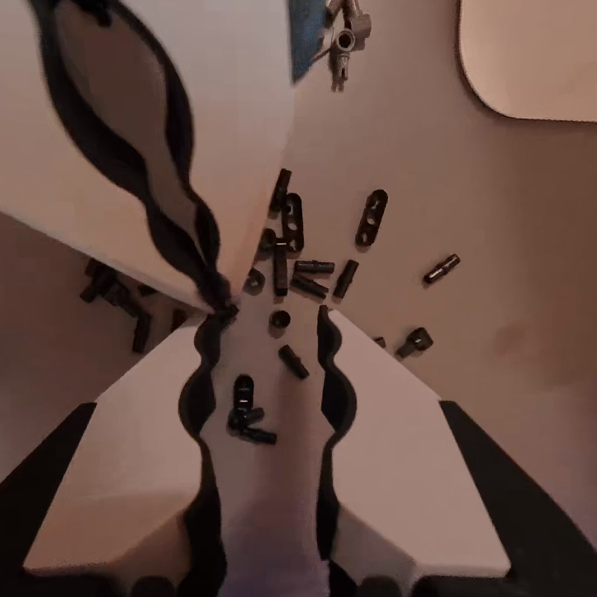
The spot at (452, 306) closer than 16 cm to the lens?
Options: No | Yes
No
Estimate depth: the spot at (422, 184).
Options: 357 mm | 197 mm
197 mm
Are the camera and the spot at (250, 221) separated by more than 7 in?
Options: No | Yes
No
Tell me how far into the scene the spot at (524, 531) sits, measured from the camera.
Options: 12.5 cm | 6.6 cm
6.6 cm
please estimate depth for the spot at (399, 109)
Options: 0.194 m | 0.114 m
0.194 m
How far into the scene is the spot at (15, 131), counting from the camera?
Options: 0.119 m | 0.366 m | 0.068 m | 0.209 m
0.068 m
